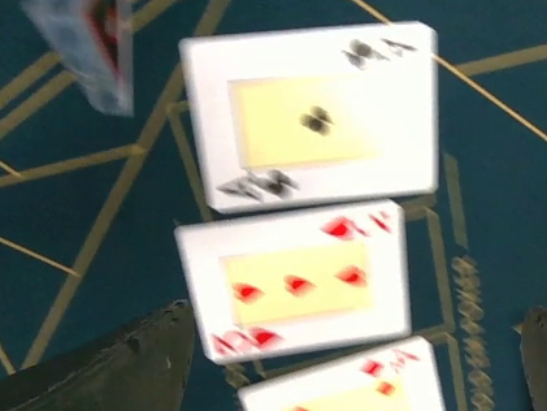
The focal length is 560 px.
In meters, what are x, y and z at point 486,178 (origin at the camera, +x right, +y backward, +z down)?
(0.087, -0.221, -0.011)

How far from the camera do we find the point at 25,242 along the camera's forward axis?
229mm

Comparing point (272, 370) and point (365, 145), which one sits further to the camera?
point (272, 370)

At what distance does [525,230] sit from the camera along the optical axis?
0.749ft

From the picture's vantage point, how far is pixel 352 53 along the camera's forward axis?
206 millimetres

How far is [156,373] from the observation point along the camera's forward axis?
125 mm

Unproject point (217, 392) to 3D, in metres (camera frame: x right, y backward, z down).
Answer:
(-0.025, -0.253, 0.084)

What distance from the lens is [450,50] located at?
0.672 ft

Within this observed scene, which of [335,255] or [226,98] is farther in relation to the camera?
[335,255]

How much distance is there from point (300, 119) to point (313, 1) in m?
0.04

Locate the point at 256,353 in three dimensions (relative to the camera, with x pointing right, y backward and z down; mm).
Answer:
(-7, -246, 65)

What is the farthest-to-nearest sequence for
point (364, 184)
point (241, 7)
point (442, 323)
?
point (442, 323) > point (364, 184) > point (241, 7)

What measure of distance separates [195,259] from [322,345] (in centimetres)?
6.7

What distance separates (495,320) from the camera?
9.56 inches

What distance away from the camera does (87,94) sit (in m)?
0.21

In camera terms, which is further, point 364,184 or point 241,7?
point 364,184

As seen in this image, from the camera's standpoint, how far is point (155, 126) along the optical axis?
215mm

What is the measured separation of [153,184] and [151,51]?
0.156ft

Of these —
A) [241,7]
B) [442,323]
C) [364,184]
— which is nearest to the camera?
[241,7]

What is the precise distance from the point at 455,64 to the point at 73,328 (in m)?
0.18

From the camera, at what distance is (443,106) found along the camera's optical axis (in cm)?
21.1

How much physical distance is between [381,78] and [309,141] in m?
0.04

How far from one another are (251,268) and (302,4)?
102 mm
